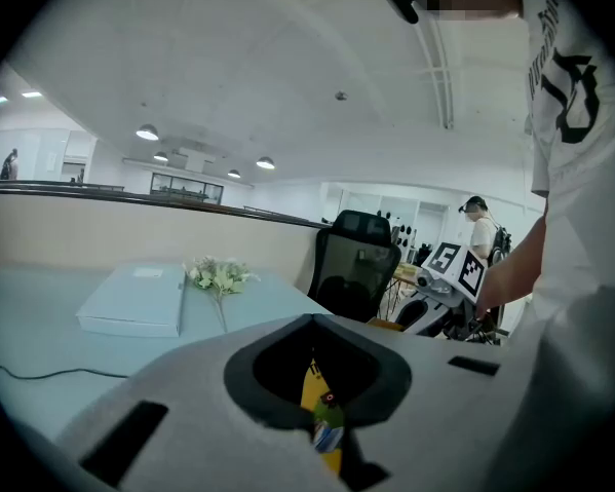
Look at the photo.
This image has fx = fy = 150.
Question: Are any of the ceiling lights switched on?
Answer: Yes, several are lit.

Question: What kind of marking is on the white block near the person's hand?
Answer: Black-and-white square marker patterns.

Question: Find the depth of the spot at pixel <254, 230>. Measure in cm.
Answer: roughly 70 centimetres

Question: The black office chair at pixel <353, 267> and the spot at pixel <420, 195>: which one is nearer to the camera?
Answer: the black office chair at pixel <353, 267>

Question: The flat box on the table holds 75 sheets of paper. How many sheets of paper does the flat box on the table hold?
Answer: The flat box holds 75 sheets of paper.

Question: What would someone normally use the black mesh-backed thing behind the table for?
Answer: It is a chair, normally used for sitting on.

